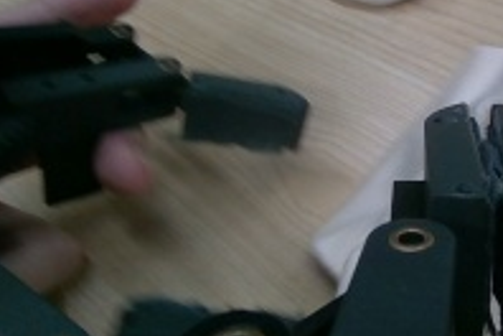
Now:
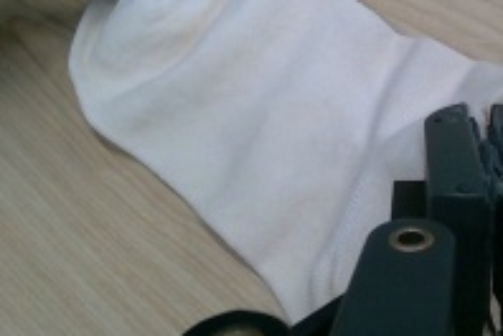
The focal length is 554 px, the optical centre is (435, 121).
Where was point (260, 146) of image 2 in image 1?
hidden
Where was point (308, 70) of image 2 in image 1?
hidden
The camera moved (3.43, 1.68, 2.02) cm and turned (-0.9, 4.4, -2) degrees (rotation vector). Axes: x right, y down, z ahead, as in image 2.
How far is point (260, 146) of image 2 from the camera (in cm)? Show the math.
Same point in image 1: hidden, so can't triangulate
Estimated depth ≈ 16.1 cm
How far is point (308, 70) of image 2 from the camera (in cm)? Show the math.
Same point in image 1: hidden, so can't triangulate
Estimated depth ≈ 17.2 cm
